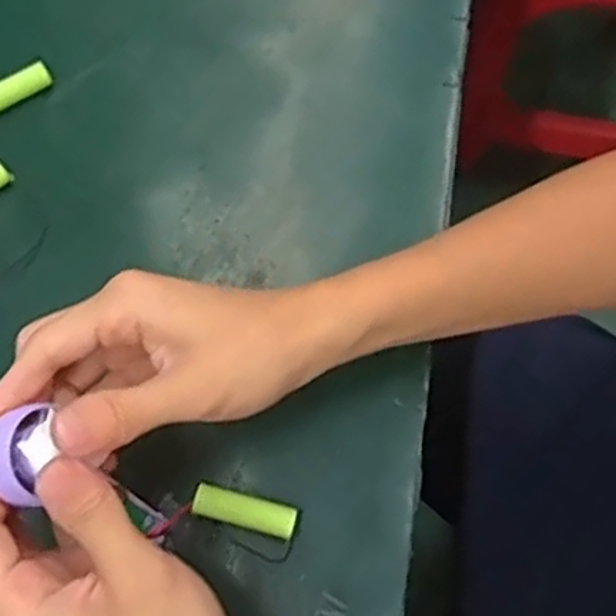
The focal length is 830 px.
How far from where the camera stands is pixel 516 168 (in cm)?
114.5

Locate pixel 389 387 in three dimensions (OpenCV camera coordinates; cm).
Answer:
(4.4, 4.2, 43.9)

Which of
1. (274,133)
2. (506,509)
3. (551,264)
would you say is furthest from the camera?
(506,509)

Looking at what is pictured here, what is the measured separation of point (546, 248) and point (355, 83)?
175 millimetres

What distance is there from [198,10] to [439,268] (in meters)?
0.245

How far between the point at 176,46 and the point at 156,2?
3.9 centimetres

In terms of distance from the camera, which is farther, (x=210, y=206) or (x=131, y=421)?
(x=210, y=206)

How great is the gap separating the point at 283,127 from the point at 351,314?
167mm

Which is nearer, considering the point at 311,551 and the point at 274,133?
the point at 311,551

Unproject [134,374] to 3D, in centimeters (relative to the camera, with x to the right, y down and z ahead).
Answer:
(-7.9, 3.0, 38.6)

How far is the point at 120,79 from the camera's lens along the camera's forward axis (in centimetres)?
49.5

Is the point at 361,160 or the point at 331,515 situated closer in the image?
the point at 331,515

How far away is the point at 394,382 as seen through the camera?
1.444ft

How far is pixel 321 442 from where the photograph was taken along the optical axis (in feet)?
1.423

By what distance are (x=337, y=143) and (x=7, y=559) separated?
0.930 feet

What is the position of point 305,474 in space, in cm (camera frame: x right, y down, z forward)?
(-0.1, 8.4, 42.7)

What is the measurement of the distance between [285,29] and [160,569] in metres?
0.325

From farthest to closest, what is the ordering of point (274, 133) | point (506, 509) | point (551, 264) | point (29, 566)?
point (506, 509) → point (274, 133) → point (551, 264) → point (29, 566)

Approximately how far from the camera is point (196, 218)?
18.45 inches

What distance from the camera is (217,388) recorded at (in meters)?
0.340

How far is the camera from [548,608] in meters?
0.556

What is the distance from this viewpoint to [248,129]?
485mm

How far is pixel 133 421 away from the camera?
0.329 meters
